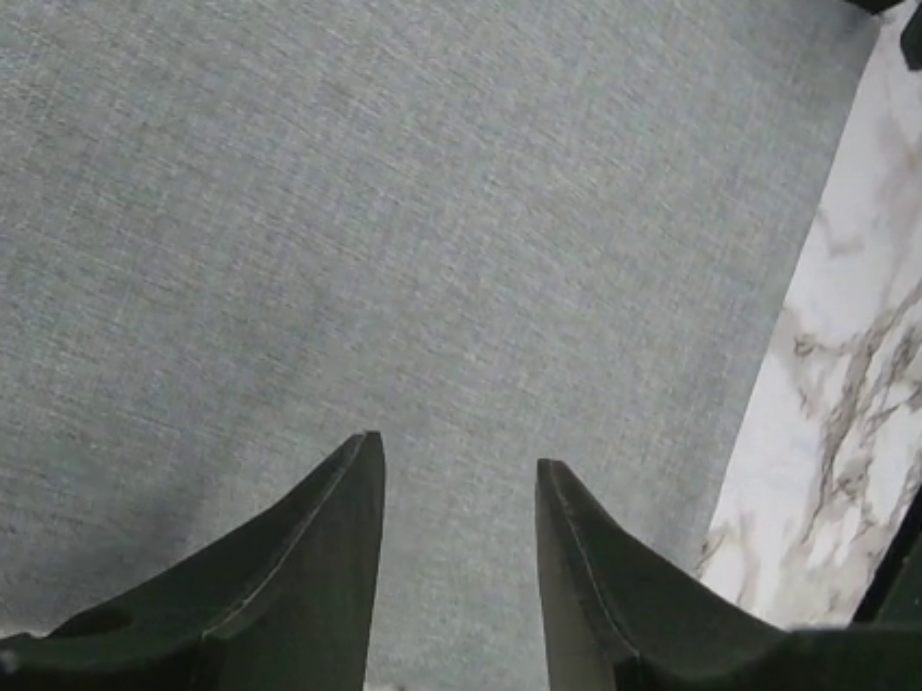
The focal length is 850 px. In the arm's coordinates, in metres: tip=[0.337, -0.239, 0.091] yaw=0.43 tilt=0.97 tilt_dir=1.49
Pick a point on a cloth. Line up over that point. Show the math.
Cloth: at (253, 153)
Going straight down, the gripper lands at: (293, 432)
Error right in the image ~ -0.010 m
Error up in the image ~ 0.065 m
Image right, in the arm's axes = (cos(yaw), sin(yaw)) = (cos(0.43), sin(0.43)) = (0.909, 0.417)
Image up, in the arm's axes = (-sin(yaw), cos(yaw)) = (-0.417, 0.909)
Move = error right * image right + error up * image up = -0.010 * (0.909, 0.417) + 0.065 * (-0.417, 0.909) = (-0.036, 0.055) m
New position = tip + move = (0.337, -0.239) + (-0.036, 0.055) = (0.301, -0.184) m
Length of the move = sqrt((-0.036)**2 + 0.055**2) = 0.066 m
Lined up before moving (within 0.02 m)? 0.066 >= 0.02, so no
